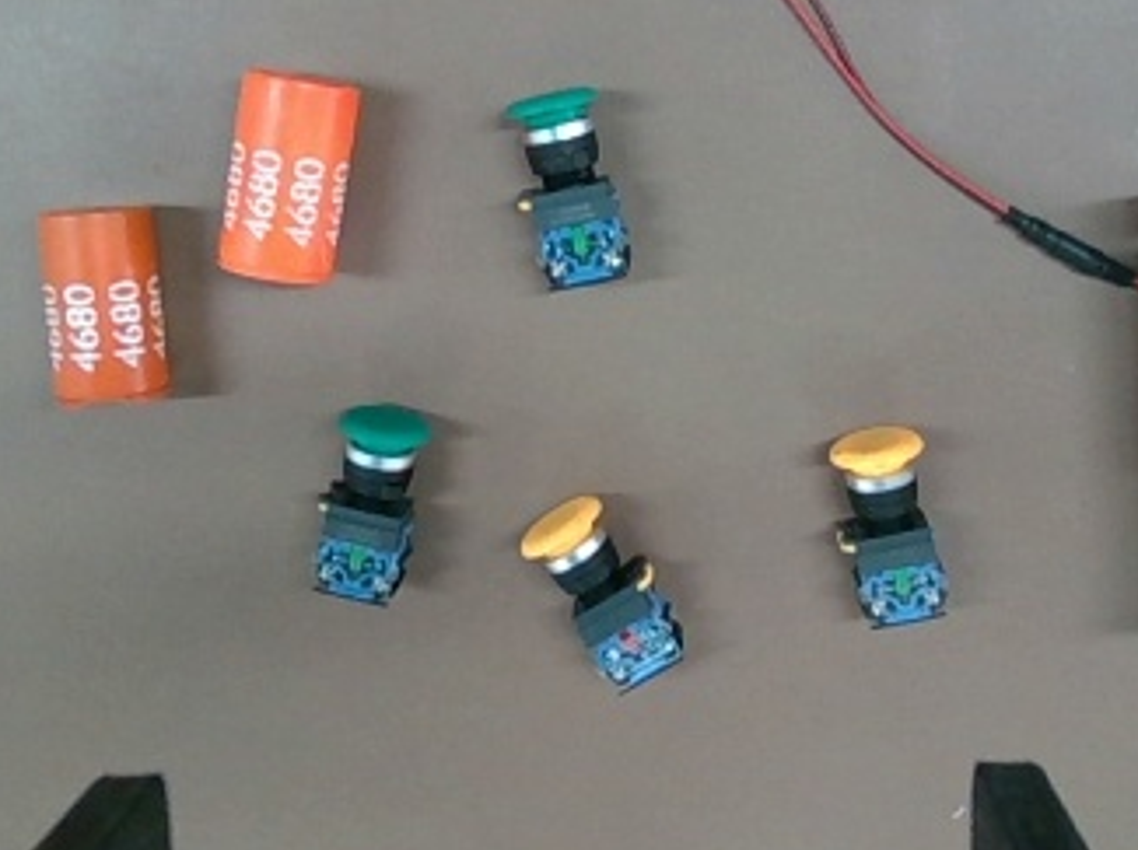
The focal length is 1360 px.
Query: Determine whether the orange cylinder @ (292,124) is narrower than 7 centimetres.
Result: yes
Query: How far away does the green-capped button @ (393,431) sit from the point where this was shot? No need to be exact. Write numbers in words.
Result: fifty-six centimetres
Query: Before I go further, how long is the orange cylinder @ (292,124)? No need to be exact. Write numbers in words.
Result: eight centimetres
